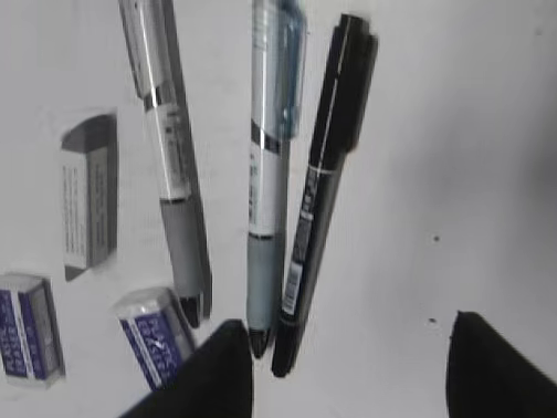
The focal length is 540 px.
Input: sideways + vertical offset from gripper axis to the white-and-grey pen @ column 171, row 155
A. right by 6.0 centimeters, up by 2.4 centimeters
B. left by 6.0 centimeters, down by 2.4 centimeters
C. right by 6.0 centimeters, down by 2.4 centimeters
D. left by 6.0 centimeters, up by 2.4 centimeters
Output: D. left by 6.0 centimeters, up by 2.4 centimeters
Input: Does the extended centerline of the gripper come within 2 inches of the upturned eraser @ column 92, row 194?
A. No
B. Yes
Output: A. No
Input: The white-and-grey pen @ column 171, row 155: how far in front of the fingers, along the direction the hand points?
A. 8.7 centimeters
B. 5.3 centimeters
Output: A. 8.7 centimeters
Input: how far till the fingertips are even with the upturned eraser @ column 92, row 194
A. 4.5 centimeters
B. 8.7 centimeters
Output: B. 8.7 centimeters
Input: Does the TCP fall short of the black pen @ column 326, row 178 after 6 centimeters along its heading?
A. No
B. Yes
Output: B. Yes
